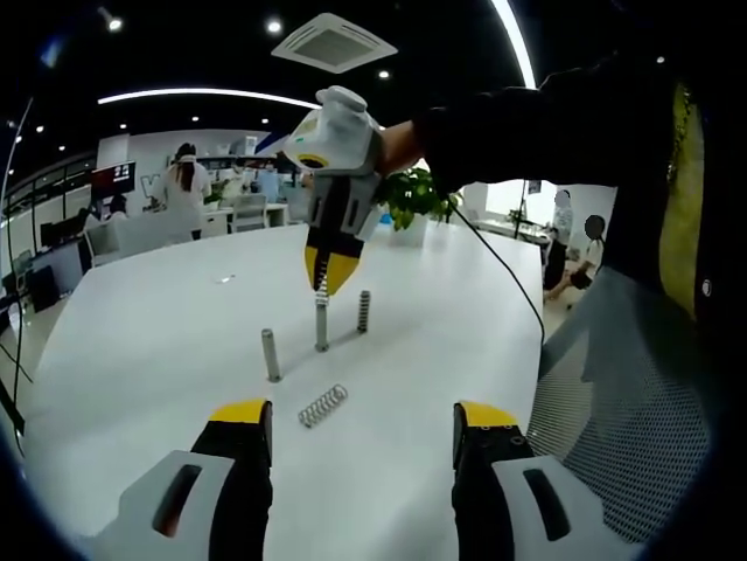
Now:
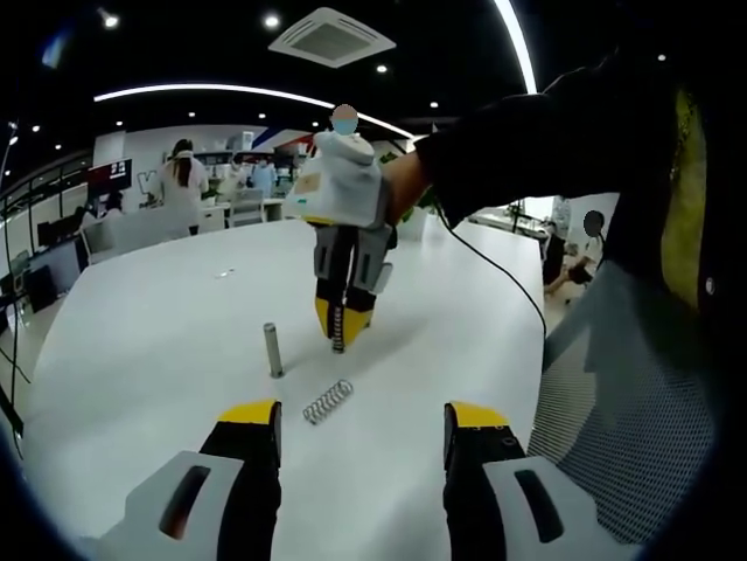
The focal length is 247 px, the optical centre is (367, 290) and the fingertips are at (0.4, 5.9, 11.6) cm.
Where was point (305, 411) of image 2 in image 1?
[300, 415]
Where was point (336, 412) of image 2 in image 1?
[332, 416]
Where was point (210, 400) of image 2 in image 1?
[206, 404]
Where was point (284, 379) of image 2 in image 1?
[281, 383]
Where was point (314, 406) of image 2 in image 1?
[309, 409]
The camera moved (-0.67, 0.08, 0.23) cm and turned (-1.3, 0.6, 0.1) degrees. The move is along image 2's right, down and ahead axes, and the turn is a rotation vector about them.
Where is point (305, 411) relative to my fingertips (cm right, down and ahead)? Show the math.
Same point in image 1: (300, 415)
Lens distortion: too large to triangulate
Depth ≈ 18.6 cm
Right of the camera ≈ -5.2 cm
Down from the camera ≈ 10.2 cm
Offset = (right, down, depth) − fingertips = (-5.2, 10.2, 18.6) − (0.4, 5.9, 11.6) = (-5.6, 4.3, 7.0) cm
If I closed now, would that point be between the fingertips? no
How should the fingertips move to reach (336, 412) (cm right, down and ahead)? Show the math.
Same point in image 1: (332, 416)
Lens distortion: small
Corrected for the turn = (332, 416) rotated by (1.3, -0.6, -0.1) degrees = (330, 409)
Shift in x = 330 − 336 = -6 px, too small to triangulate
Depth ≈ 19.9 cm
Right of the camera ≈ -2.7 cm
Down from the camera ≈ 10.8 cm
Offset = (right, down, depth) − fingertips = (-2.7, 10.8, 19.9) − (0.4, 5.9, 11.6) = (-3.1, 4.9, 8.3) cm
If I closed now, would that point be between the fingertips? no
